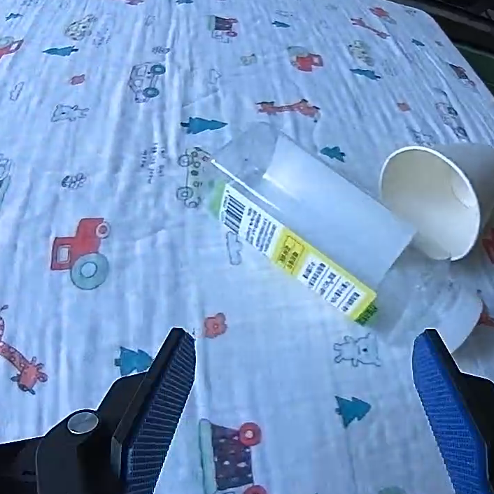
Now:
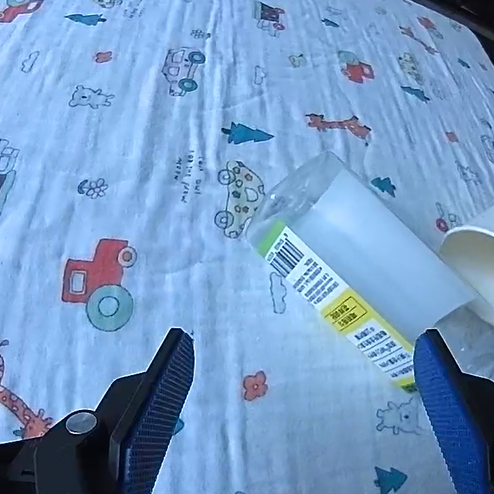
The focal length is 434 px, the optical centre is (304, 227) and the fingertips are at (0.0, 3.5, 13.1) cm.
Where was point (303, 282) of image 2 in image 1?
[251, 232]
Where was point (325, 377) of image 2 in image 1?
[280, 316]
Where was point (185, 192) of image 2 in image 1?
[150, 176]
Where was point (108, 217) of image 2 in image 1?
[86, 202]
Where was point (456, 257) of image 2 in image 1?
[396, 198]
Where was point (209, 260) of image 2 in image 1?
[172, 226]
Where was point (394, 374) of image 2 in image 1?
[345, 307]
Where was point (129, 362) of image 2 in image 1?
[105, 311]
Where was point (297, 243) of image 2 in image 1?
[239, 198]
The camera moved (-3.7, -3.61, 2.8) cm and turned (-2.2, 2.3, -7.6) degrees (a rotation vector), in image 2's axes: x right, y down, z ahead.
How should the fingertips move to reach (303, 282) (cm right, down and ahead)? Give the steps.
Match in image 1: (251, 232)
Lens distortion: small
Without the rotation = (251, 232) rotated by (2.2, -2.3, 7.6) degrees = (234, 207)
Parallax in y = 207 − 282 = -75 px
Pixels from centre = 207 − 227 = -20 px
Depth = (focal length × move down − pixels from centre × move ahead) ÷ parallax = (434 × (-3.61) − (-20) × 2.8) ÷ (-75) = (-1566.74 − (-56)) ÷ (-75) = -1510.74 ÷ (-75) = 20.1 cm
Right of the camera = (x − centre x) × depth ÷ focal length = (303 − 304) × 20.1 ÷ 434 = 0.0 cm
Down from the camera = (y − centre y) × depth ÷ focal length = (282 − 227) × 20.1 ÷ 434 = 2.5 cm
Offset = (right, down, depth) − fingertips = (0.0, 2.5, 20.1) − (0.0, 3.5, 13.1) = (0.0, -1.0, 7.0) cm
Between the fingers? no
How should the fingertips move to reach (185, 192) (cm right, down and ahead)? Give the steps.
Match in image 1: (150, 176)
Lens distortion: too large to triangulate
Depth by eye ≈ 22.2 cm
Right of the camera ≈ -6.3 cm
Down from the camera ≈ -1.8 cm
Offset = (right, down, depth) − fingertips = (-6.3, -1.8, 22.2) − (0.0, 3.5, 13.1) = (-6.3, -5.3, 9.1) cm
Between the fingers? no
